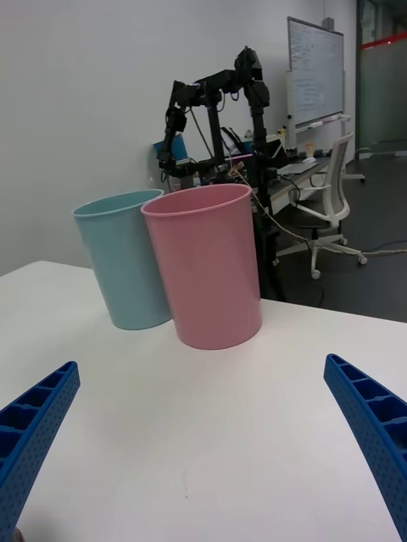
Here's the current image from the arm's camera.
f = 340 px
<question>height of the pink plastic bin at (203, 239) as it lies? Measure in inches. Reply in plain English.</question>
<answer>In this pose, the height of the pink plastic bin at (203, 239) is 8.6 in.</answer>
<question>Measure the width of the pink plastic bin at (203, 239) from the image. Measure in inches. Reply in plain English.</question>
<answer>The estimated width of the pink plastic bin at (203, 239) is 5.7 in.</answer>
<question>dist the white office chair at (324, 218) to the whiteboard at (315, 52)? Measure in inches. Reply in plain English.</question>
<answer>A string stretched from the white office chair at (324, 218) to the whiteboard at (315, 52) would measure 89.2 in.</answer>
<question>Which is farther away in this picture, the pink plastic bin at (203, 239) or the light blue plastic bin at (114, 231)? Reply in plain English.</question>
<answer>Between the pink plastic bin at (203, 239) and the light blue plastic bin at (114, 231), the one lying at greater depth is the light blue plastic bin.</answer>
